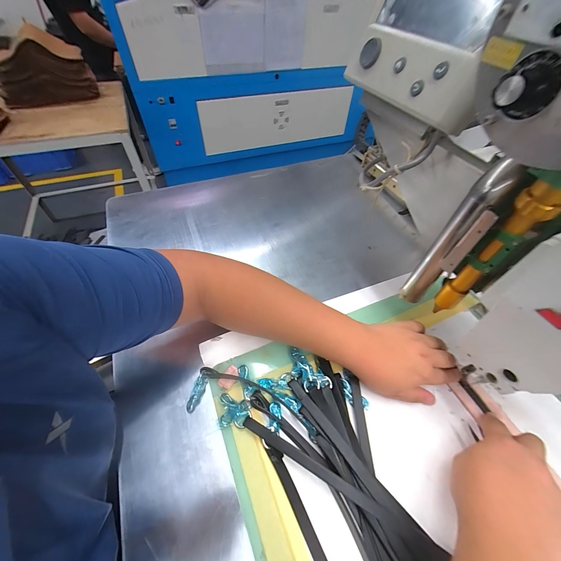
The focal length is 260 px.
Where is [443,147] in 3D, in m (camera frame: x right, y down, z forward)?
(0.192, -0.156, 0.300)

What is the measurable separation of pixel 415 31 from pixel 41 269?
0.449 metres

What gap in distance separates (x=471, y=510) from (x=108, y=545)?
0.336m

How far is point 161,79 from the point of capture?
120.9 cm

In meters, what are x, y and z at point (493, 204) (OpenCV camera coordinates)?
(0.212, -0.075, 0.254)

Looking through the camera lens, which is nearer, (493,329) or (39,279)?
(39,279)

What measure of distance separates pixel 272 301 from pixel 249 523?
243 millimetres

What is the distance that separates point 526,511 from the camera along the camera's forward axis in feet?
0.712

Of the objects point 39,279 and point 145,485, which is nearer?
point 39,279

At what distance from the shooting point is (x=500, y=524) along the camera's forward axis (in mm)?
214

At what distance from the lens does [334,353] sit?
1.067 feet

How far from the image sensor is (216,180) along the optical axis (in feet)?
2.209

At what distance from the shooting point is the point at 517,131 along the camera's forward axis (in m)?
0.189

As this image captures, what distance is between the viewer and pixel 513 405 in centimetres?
35.9

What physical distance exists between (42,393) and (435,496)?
405 mm

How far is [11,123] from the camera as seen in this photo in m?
1.034

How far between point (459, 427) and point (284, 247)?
15.74 inches

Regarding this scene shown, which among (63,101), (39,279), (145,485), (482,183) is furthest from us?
(63,101)

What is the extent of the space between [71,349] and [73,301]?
4.2 centimetres

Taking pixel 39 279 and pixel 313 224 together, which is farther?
pixel 313 224

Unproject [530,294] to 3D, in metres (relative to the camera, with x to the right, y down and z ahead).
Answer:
(0.218, 0.012, 0.223)

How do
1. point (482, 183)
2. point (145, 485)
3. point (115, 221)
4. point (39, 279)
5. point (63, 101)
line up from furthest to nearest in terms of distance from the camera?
point (63, 101) > point (115, 221) > point (145, 485) > point (482, 183) > point (39, 279)

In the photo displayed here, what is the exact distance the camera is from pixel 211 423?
32.9 cm
